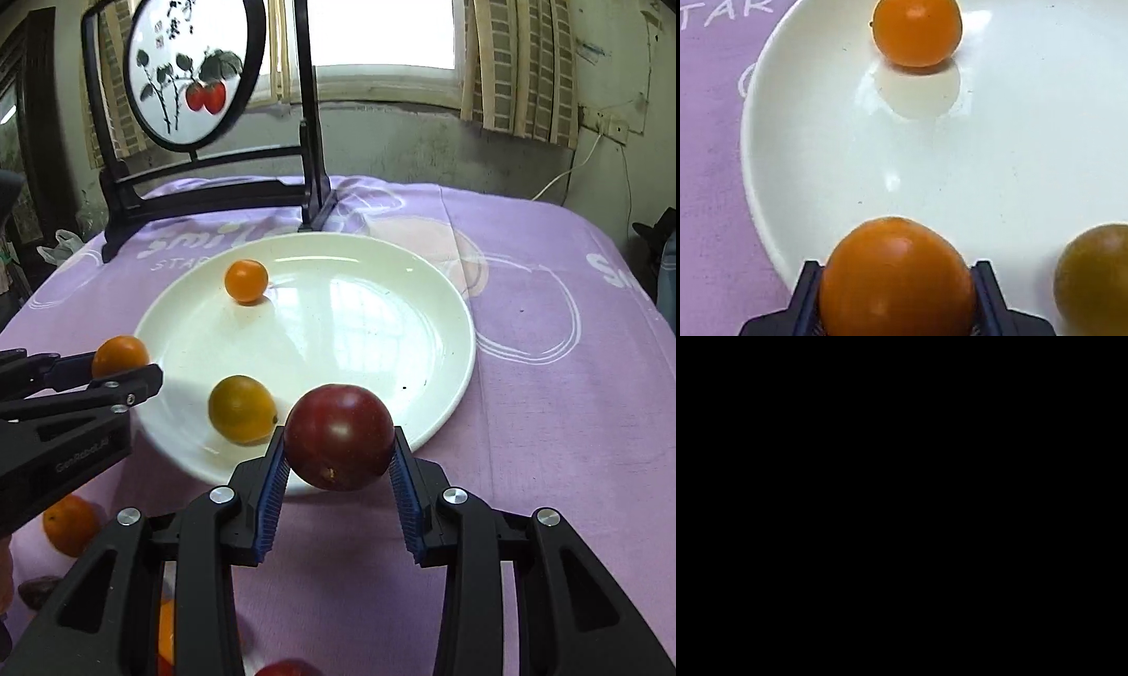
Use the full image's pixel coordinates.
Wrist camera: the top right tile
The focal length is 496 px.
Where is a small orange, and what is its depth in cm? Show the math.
Position in the image: (917, 24)
Edge pixels: (870, 28), (963, 28)
Size in pixels = 963 − 870 = 93 px
True size ≈ 4.0 cm
Distance = focal length × true size ÷ size in pixels = 496 × 4.0 ÷ 93 = 21.3 cm
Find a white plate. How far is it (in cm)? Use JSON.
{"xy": [1063, 2], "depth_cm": 23.8}
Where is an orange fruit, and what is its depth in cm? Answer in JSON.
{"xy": [895, 297], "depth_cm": 9.5}
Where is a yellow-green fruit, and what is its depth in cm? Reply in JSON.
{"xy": [1116, 282], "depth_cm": 12.8}
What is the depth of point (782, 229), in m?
0.153
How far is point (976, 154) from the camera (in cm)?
19.6
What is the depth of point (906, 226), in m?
0.108
